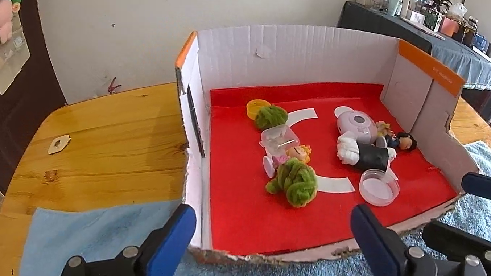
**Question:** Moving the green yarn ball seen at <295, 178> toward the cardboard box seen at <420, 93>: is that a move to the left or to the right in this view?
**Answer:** Right

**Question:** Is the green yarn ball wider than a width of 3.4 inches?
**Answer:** No

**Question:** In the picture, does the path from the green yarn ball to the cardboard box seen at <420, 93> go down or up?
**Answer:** Up

